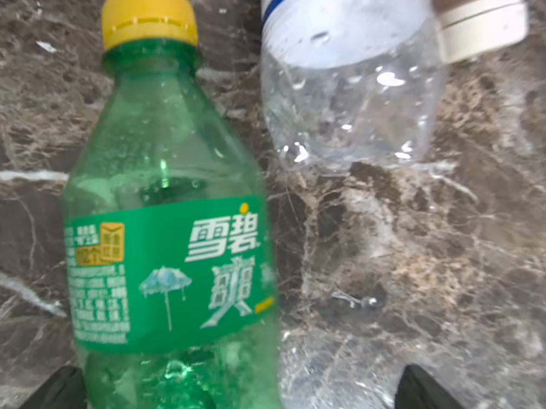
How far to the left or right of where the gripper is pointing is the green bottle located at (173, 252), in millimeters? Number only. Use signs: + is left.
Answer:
+15
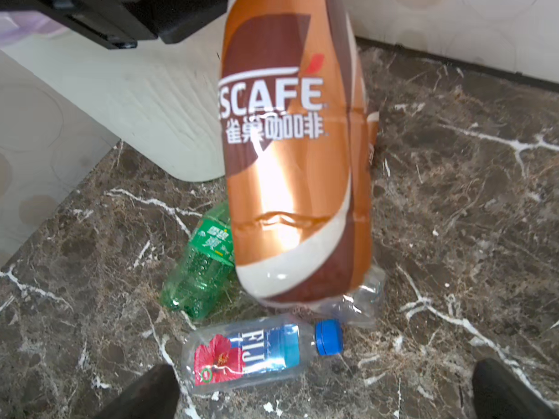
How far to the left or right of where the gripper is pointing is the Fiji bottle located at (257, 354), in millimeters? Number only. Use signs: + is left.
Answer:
+61
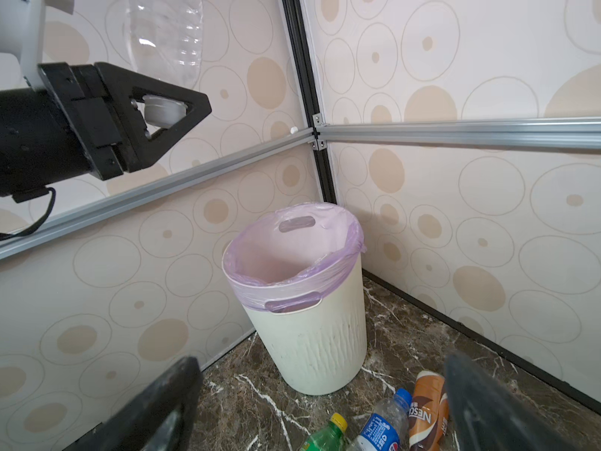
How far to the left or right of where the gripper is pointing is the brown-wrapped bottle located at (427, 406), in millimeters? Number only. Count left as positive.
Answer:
-175
